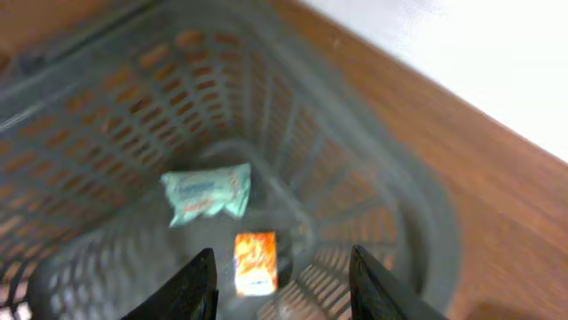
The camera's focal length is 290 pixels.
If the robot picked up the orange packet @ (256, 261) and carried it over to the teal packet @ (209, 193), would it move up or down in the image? up
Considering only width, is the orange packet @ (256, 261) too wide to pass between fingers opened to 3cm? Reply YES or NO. YES
